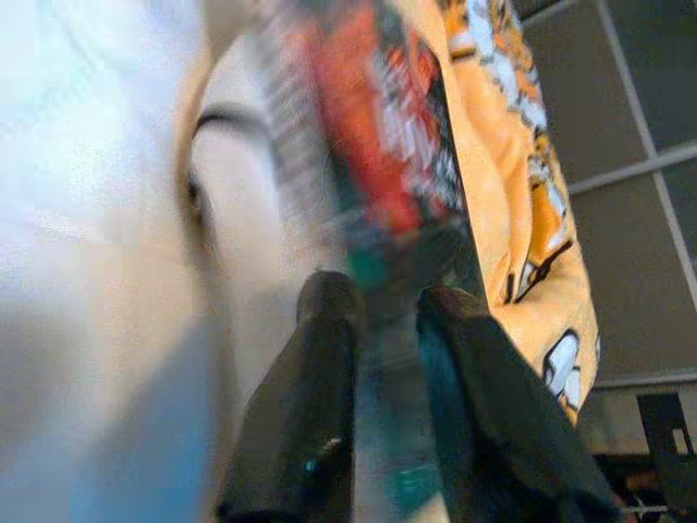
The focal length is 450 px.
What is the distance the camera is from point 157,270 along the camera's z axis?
119 millimetres

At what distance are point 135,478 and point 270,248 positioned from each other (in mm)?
65

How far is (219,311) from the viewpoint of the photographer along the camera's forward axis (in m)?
0.127

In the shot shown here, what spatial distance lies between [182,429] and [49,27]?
107 millimetres

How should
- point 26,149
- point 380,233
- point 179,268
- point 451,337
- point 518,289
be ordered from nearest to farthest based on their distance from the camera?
point 451,337 < point 26,149 < point 179,268 < point 380,233 < point 518,289

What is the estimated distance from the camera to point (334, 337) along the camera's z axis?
0.076 meters

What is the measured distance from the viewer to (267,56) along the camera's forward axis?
0.447ft

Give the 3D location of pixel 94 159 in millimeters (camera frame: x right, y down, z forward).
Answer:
(-66, -26, 112)

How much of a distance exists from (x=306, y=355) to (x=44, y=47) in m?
0.103

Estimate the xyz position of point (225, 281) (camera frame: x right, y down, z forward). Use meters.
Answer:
(-0.035, 0.006, 0.123)

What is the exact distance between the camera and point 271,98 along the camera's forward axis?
0.134m

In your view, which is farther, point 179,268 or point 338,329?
point 179,268

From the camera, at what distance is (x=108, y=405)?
0.339 ft

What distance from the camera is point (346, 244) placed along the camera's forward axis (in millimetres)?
140

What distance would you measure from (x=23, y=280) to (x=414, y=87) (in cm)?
16.9

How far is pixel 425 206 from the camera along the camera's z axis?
0.186 metres

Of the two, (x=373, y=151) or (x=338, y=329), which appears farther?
(x=373, y=151)

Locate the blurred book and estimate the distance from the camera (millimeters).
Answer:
(381, 143), 170 millimeters
